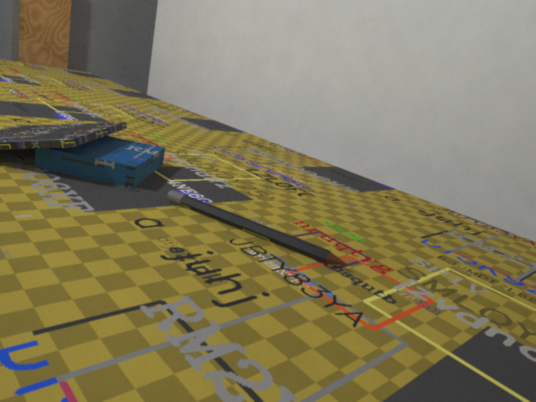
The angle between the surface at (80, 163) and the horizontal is 90°.
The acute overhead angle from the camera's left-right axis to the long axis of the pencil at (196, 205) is 28°.
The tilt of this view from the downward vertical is 73°.
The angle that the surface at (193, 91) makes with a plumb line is 0°.
